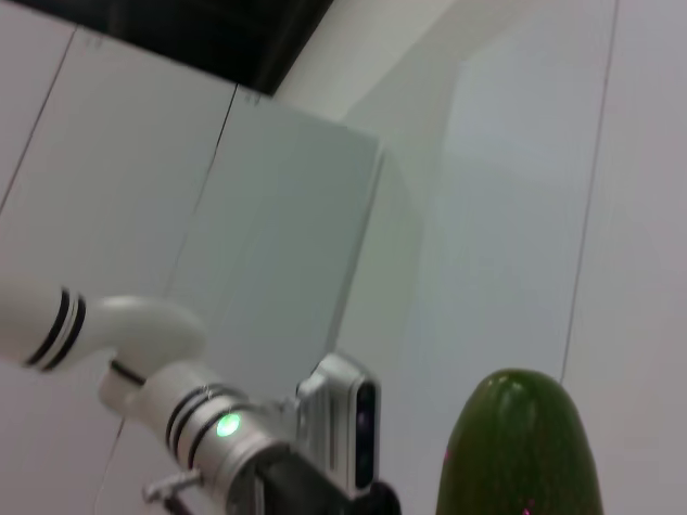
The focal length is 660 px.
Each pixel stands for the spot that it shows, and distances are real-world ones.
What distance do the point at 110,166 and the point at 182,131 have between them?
0.555 ft

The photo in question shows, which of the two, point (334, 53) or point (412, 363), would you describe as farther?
point (334, 53)

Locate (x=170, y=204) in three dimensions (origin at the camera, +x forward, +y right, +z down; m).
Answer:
(1.354, -0.353, -0.109)

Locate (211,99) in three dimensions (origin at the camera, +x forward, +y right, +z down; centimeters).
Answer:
(145.6, -29.1, -34.9)

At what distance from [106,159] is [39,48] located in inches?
10.73

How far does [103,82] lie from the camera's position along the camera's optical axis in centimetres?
138.1

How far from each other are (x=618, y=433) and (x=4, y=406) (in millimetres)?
1037

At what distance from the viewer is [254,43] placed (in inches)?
175.72

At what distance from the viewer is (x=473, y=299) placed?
2.990 ft

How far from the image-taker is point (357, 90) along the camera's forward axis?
190.6 centimetres

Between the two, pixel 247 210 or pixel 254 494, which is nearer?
pixel 254 494

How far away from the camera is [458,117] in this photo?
1.17 m

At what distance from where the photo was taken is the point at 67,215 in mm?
1285

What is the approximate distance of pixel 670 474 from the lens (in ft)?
1.78

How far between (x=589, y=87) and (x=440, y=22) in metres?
0.68

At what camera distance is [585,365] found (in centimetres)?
67.4

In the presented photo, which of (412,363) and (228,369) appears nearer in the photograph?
(412,363)

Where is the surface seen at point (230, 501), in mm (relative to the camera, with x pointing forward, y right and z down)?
(413, -70, 152)

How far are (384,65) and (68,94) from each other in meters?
0.78

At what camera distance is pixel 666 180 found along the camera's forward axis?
0.65 m

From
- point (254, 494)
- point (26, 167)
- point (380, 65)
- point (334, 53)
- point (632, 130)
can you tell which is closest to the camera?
point (254, 494)

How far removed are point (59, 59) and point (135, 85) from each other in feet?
0.49

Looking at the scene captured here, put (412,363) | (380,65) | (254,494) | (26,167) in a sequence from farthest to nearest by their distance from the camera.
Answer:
(380,65)
(26,167)
(412,363)
(254,494)
